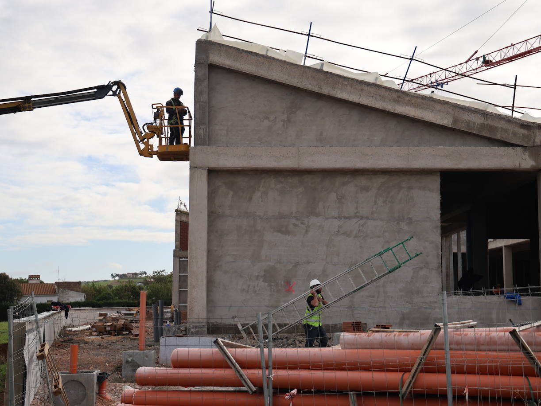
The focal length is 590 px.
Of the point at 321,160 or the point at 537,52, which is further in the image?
the point at 537,52

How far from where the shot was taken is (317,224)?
17.1 meters

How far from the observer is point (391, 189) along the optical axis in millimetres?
17213

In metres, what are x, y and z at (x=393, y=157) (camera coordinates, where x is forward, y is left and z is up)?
(16.96, -3.52, 1.30)

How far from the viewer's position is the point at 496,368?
743 cm

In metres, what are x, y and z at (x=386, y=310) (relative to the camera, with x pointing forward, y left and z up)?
(17.13, -3.35, -3.12)

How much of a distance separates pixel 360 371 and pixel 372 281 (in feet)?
25.8

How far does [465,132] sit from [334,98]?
391 centimetres

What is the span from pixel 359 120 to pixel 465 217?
1907 centimetres

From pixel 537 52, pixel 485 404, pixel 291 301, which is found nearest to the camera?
pixel 485 404

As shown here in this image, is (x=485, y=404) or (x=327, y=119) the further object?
(x=327, y=119)

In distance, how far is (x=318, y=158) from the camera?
16945 millimetres

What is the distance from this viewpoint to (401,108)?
671 inches

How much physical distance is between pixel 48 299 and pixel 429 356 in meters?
78.7

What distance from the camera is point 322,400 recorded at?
24.9 feet

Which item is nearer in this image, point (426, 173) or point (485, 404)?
point (485, 404)

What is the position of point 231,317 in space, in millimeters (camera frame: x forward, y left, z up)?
(16532, 1109, -3205)

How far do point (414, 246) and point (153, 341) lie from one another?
930cm

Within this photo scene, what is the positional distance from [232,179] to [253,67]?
11.0 ft

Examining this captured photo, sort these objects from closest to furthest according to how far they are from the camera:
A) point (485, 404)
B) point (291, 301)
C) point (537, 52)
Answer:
point (485, 404) → point (291, 301) → point (537, 52)

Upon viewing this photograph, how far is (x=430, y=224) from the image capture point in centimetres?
1721

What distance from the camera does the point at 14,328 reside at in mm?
8886

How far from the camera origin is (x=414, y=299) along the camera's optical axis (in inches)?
665
